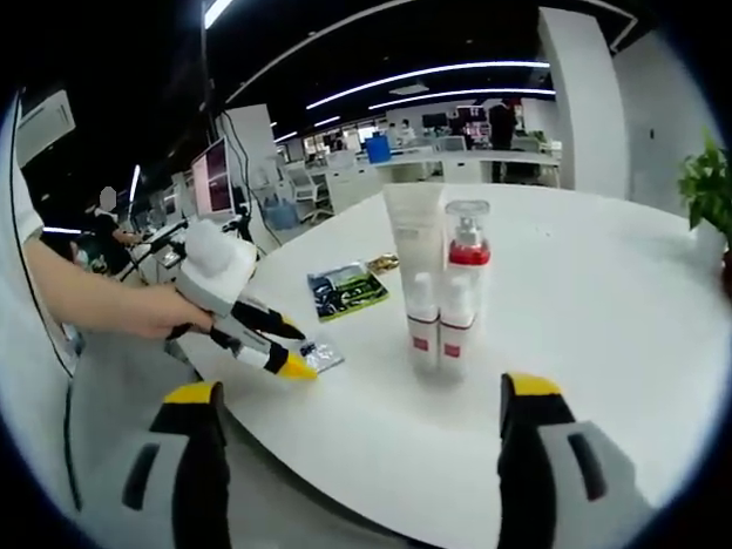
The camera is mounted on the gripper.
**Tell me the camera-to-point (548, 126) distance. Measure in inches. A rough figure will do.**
138 in

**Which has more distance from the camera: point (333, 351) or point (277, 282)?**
point (277, 282)

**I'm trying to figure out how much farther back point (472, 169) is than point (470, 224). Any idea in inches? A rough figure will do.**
72 in

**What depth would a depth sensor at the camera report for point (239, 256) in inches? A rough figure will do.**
8 in

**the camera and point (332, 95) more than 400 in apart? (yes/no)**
no

